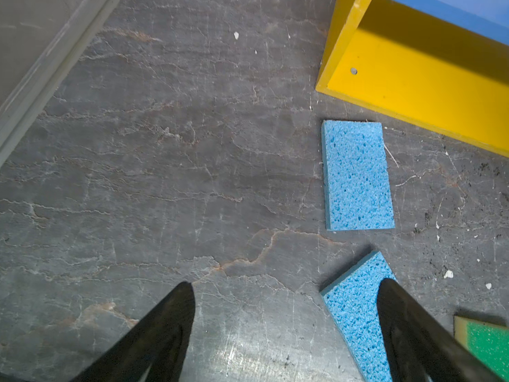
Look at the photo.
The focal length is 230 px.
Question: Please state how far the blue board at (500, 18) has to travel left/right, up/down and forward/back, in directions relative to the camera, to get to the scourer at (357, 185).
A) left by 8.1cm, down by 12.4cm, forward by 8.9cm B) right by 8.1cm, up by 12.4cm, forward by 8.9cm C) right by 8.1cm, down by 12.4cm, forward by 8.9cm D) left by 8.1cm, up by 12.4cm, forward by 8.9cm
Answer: A

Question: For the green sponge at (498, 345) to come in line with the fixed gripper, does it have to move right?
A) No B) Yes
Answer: A

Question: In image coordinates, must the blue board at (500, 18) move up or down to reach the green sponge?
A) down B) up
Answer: A

